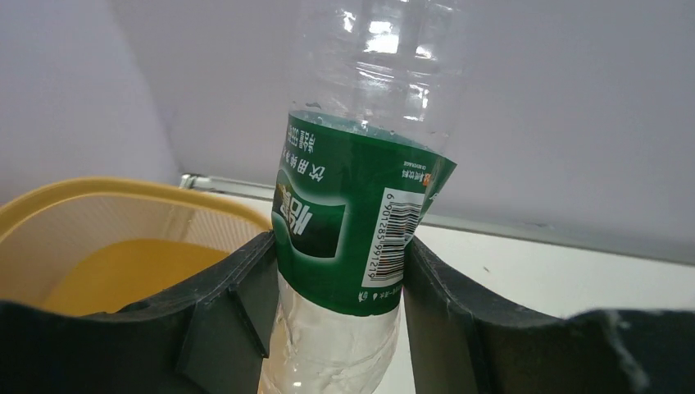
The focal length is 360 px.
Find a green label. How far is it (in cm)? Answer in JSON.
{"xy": [361, 180], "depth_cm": 10.1}
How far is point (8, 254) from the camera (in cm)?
28.6
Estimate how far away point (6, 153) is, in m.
0.29
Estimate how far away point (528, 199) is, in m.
0.64
